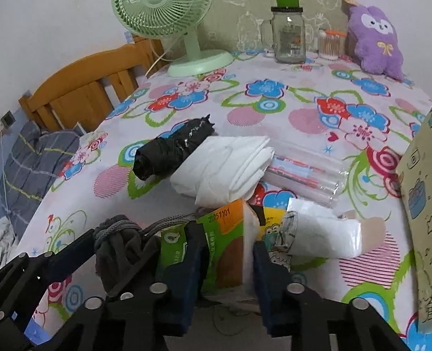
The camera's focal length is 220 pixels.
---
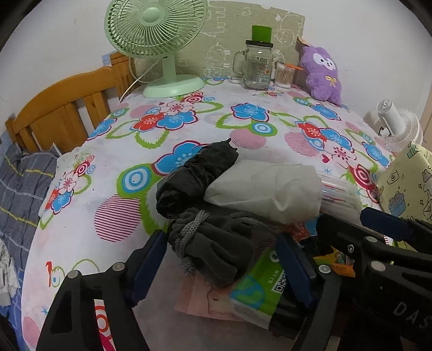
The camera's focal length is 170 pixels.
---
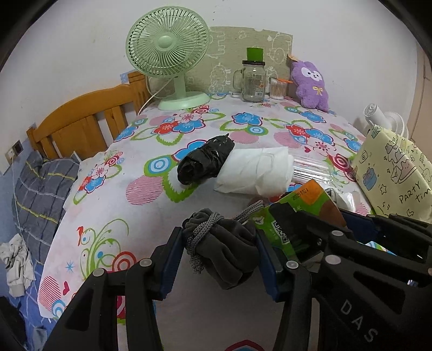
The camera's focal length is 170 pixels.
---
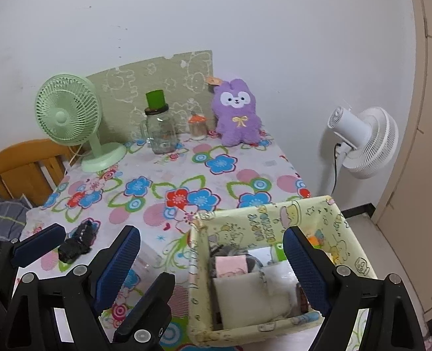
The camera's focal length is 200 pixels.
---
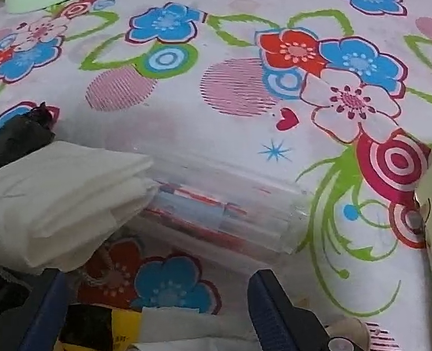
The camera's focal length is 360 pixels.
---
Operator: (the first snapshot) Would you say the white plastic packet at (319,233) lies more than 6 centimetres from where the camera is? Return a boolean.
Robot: true
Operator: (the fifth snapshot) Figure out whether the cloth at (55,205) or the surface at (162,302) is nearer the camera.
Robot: The cloth at (55,205) is closer.
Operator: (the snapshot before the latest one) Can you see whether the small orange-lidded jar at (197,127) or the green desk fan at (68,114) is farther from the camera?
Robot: The small orange-lidded jar, by depth.
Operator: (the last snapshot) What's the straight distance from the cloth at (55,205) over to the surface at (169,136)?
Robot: My estimate is 10.3 centimetres.
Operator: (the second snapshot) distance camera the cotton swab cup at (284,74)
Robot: 43.4 centimetres from the camera.
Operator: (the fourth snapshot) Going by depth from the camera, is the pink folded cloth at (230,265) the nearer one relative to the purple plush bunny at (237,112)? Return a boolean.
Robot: true
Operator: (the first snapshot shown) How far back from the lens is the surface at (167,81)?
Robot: Close to 46.8 centimetres.
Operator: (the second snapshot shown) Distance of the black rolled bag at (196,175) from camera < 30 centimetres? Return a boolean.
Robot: true
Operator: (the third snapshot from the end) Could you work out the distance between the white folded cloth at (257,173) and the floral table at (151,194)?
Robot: Roughly 13.2 centimetres in a straight line.
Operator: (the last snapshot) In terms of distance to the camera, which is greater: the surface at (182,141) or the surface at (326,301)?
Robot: The surface at (182,141) is further away.
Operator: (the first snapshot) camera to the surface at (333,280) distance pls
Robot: That's 12.5 centimetres.
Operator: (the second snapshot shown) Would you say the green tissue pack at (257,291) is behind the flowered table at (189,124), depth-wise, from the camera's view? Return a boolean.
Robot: false
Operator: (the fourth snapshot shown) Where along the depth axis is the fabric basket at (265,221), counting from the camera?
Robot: 26.0 centimetres or so.
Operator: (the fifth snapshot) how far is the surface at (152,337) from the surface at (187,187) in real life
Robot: I get 7.0 centimetres.
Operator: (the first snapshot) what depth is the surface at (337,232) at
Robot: The surface at (337,232) sits about 12.4 centimetres away.
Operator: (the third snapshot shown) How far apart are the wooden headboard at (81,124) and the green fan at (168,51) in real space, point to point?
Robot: They're about 59.1 centimetres apart.
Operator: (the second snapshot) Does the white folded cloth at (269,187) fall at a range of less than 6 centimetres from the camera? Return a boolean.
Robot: false
